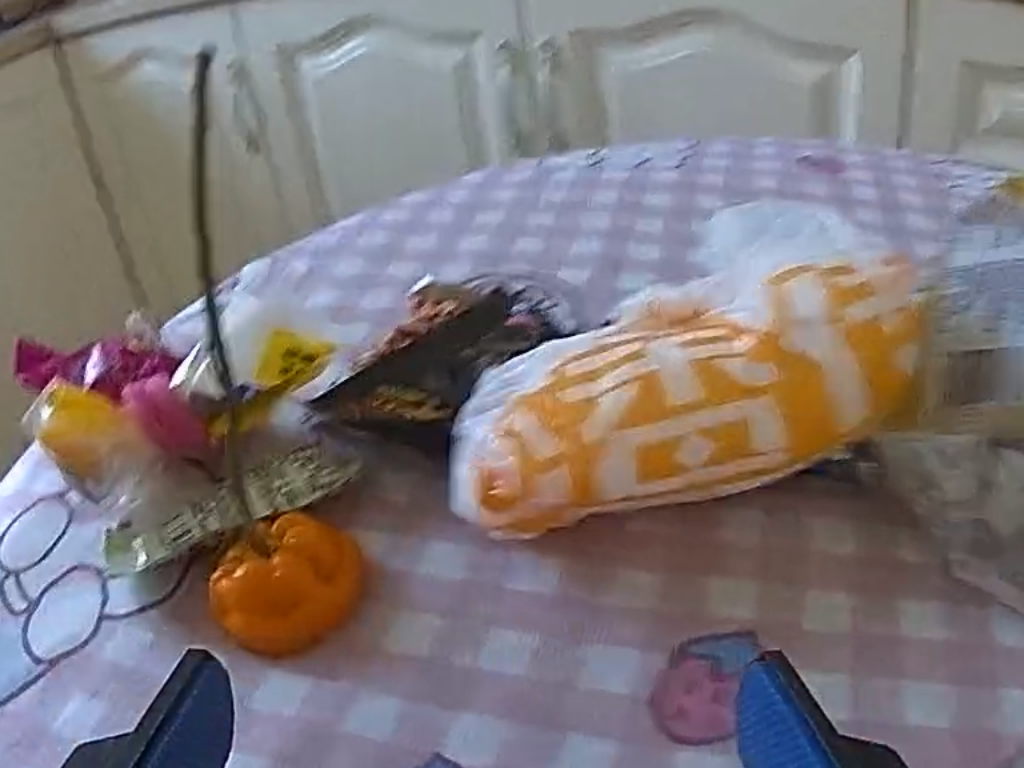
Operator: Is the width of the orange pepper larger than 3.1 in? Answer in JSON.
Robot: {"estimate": false}
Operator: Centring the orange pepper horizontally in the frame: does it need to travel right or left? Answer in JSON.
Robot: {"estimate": "right"}
